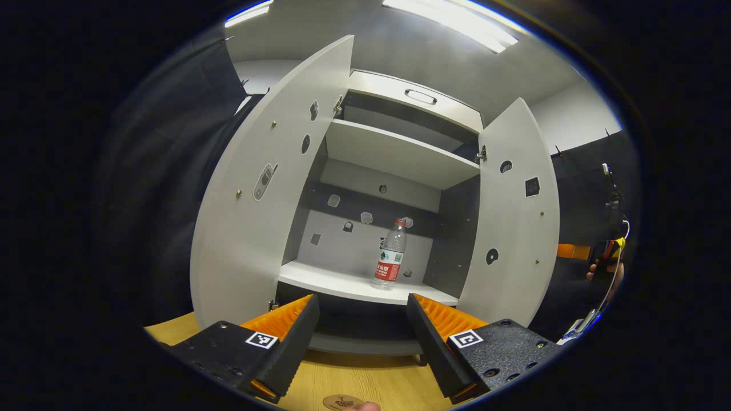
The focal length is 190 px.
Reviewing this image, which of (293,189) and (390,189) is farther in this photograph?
(390,189)

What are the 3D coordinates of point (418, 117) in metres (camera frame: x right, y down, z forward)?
(0.192, -0.365, 0.550)

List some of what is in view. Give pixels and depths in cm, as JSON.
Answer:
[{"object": "cabinet", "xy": [400, 154], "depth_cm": 54.2}, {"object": "bottle", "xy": [390, 256], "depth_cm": 45.3}]

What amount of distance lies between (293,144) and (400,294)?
1.514 feet

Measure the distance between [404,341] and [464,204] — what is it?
0.564m

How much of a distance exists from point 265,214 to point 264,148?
106mm

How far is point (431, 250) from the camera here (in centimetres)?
67.0

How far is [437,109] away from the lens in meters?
0.500

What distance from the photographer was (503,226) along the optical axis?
1.088 feet

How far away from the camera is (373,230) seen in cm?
65.6

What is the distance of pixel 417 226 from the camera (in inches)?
26.75

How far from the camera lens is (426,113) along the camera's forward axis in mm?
518

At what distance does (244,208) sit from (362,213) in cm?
50.7

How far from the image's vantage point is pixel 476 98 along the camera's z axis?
0.902 metres

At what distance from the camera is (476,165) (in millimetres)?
479

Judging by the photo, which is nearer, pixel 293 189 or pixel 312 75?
pixel 312 75

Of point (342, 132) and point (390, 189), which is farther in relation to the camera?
point (390, 189)

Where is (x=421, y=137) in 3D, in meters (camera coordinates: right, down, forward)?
(0.234, -0.327, 0.660)
